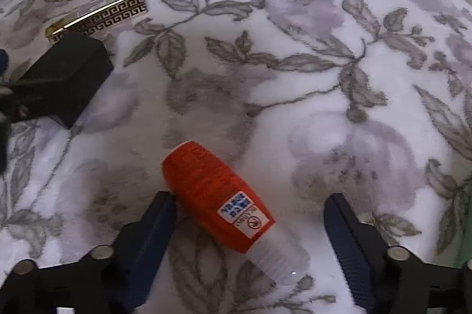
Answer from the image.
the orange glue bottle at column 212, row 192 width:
2.5 cm.
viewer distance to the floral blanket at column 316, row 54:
17.5 cm.
